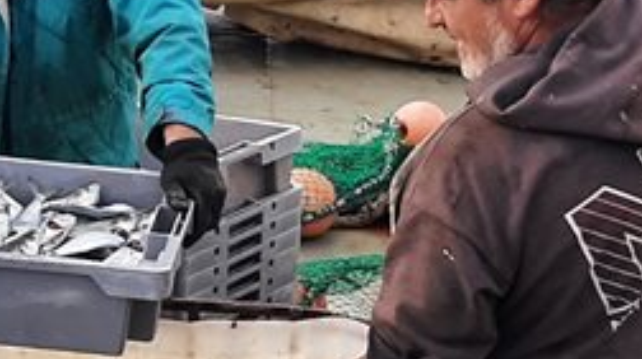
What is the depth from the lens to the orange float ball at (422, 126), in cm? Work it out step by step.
Opposite edges: (402, 142), (443, 108)
True span across the view ≈ 20.4 cm
Span in the image = √((443 - 402)² + (142 - 108)²) = 53 px
Focal length ≈ 1760 px
Depth = focal length × true span / span in the image = 1760 × 20.4 / 53 = 677.4 cm
